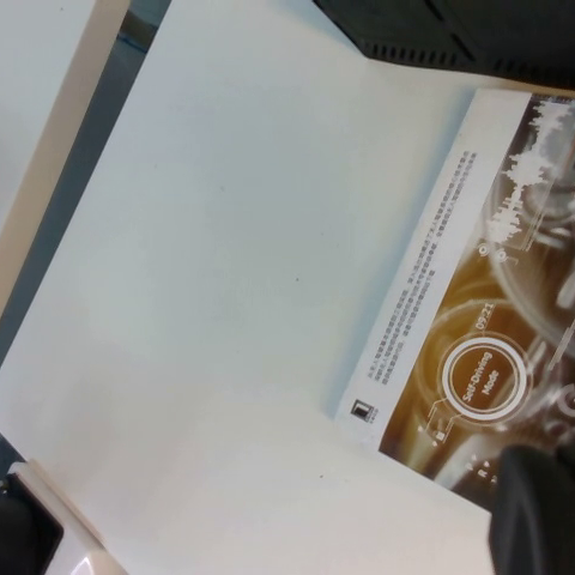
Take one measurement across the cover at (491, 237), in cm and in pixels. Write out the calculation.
Physical span ≈ 19.9 cm
Endpoints: (491, 90), (491, 495)
Span in pixels = 495 − 90 = 405 px
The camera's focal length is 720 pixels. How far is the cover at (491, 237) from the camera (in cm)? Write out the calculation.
Distance from the camera = focal length × physical span ÷ span in pixels = 720 × 19.9 ÷ 405 = 35.4 cm
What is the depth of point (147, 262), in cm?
50.3
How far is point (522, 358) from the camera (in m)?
0.324
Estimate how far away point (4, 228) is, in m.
0.643
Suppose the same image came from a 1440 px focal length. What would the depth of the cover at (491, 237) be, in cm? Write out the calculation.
Distance from the camera = focal length × physical span ÷ span in pixels = 1440 × 19.9 ÷ 405 = 70.8 cm
